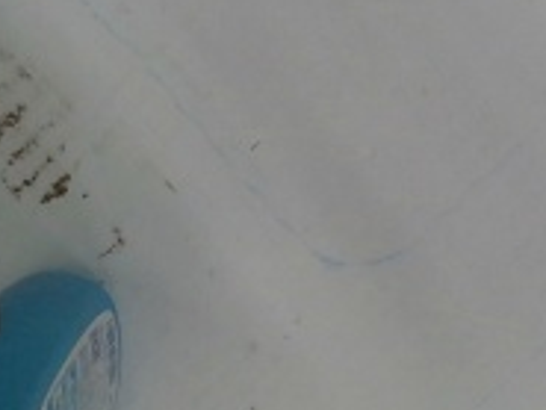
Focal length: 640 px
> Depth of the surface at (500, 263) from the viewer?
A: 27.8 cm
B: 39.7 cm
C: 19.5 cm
A: 27.8 cm
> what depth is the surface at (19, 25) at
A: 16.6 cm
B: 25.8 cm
B: 25.8 cm
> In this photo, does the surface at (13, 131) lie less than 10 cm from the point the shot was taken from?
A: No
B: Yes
A: No
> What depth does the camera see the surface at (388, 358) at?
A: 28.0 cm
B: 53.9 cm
A: 28.0 cm
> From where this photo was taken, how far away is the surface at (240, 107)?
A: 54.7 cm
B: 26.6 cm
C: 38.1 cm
B: 26.6 cm
